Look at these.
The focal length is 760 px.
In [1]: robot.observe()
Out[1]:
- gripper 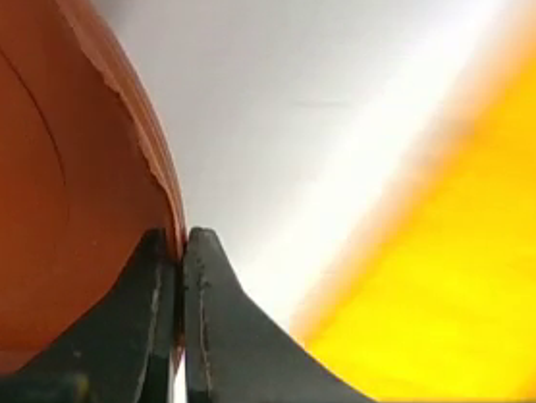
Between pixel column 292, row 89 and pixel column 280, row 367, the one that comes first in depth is pixel column 280, row 367.
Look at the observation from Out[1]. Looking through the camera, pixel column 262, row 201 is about 22.9 centimeters away.
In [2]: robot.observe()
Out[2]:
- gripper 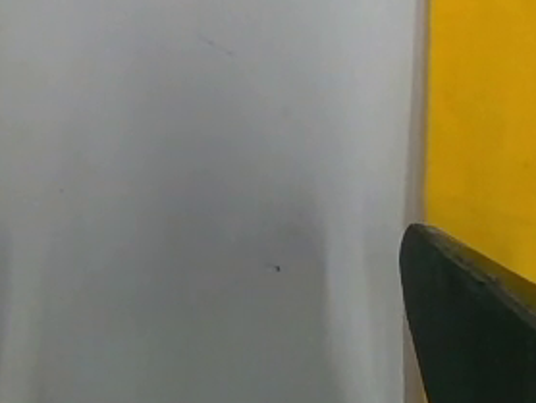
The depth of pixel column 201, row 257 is 18.5 centimeters.
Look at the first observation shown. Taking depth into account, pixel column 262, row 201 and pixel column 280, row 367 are 14.6 centimeters apart.
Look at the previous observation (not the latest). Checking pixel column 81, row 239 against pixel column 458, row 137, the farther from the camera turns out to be pixel column 458, row 137.
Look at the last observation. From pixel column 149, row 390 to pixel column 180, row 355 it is 1.1 centimeters.
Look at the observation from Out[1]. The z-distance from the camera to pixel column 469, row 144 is 21.7 centimeters.
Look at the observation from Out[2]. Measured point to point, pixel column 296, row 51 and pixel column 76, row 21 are 5.9 centimeters apart.
